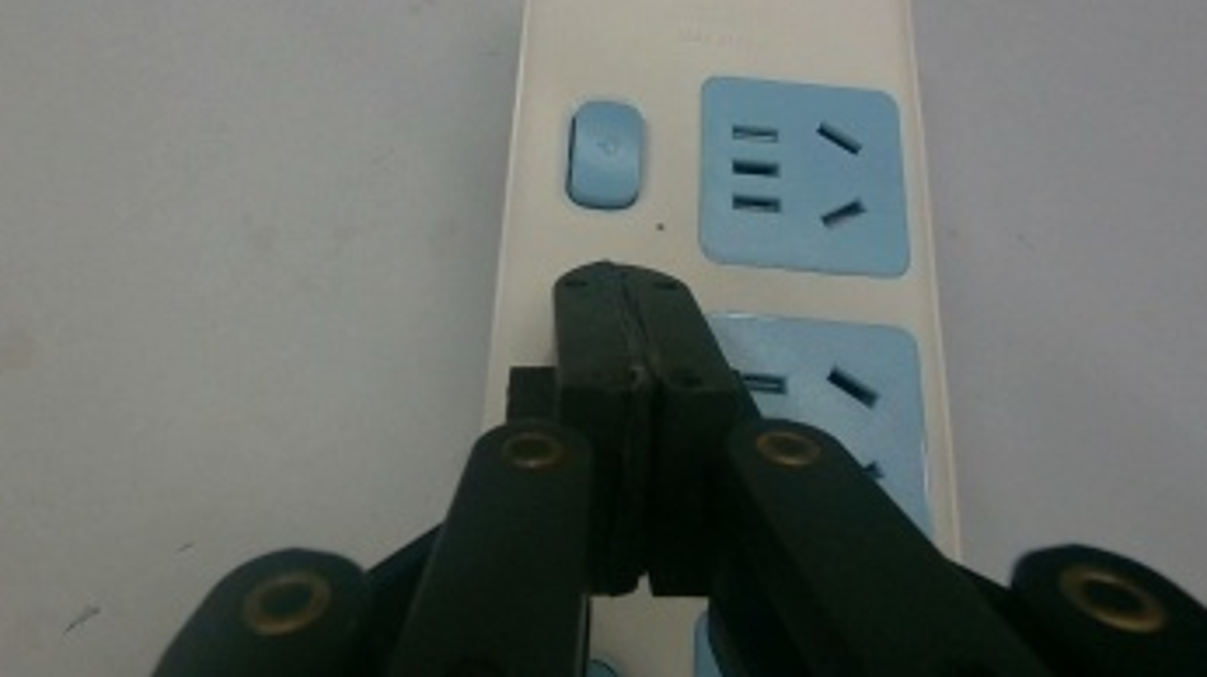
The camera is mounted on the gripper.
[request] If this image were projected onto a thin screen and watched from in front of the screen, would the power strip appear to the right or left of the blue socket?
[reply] left
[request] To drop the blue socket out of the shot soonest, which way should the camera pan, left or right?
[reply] left
